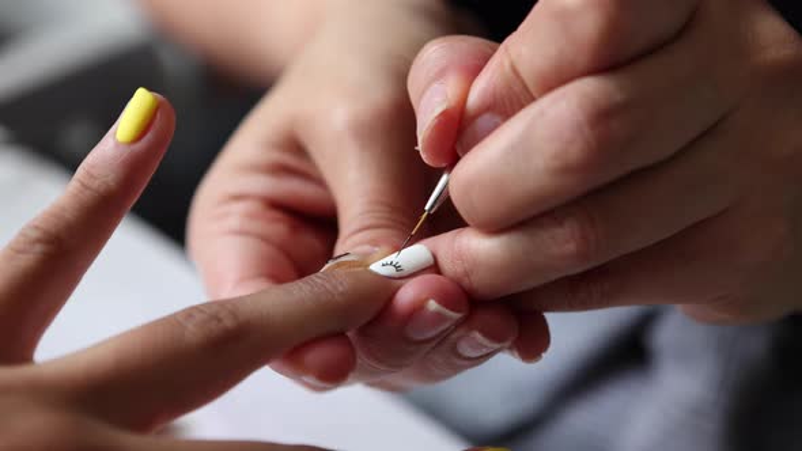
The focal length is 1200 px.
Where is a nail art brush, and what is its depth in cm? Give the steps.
Location: (431, 205)
Edge pixels: (396, 257), (450, 169)
Apparent size = sqrt((450 - 396)**2 + (257 - 169)**2) = 103 px
Real size ~ 2.1 cm
Distance = focal length * real size / apparent size = 1200 * 2.1 / 103 = 24.5 cm
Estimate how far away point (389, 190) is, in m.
0.268
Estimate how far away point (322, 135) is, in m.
0.282
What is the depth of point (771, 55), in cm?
21.9
